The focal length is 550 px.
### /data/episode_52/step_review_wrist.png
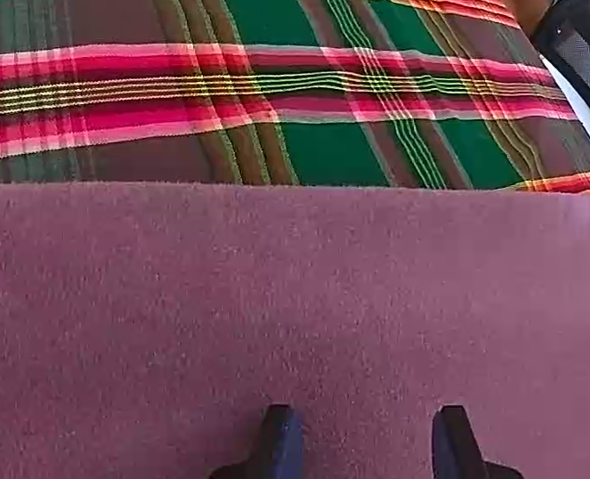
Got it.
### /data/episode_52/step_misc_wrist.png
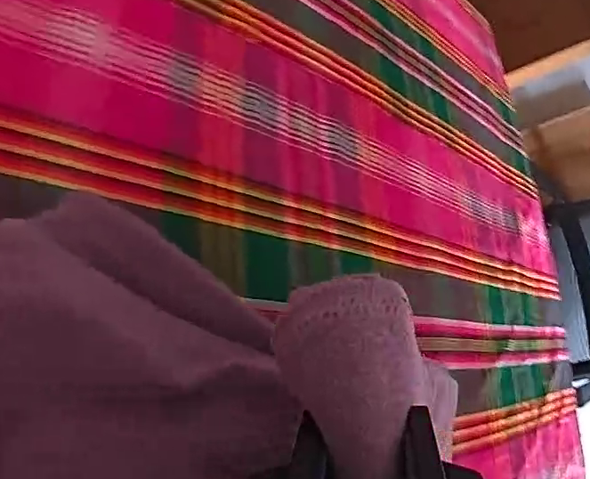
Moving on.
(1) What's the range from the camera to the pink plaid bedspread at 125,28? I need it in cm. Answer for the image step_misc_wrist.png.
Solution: 26.4
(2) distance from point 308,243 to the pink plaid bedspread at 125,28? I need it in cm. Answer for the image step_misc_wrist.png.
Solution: 16.0
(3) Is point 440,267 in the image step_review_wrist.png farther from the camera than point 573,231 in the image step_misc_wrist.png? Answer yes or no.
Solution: no
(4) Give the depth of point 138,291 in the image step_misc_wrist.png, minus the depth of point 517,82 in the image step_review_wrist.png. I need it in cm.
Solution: -7.2
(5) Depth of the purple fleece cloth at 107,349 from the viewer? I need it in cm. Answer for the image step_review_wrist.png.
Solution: 11.4
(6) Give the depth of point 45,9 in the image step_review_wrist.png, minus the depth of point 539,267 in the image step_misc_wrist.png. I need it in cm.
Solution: -43.4
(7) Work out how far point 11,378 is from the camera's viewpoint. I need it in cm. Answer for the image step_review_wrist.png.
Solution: 10.2
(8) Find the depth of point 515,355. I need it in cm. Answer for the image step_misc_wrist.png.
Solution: 48.8
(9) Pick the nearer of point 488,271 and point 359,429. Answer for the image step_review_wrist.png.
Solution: point 359,429
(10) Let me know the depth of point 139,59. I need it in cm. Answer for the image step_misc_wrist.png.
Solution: 26.6
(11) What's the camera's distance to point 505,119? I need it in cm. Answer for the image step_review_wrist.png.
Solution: 25.4
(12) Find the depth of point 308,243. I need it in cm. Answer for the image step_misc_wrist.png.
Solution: 31.9
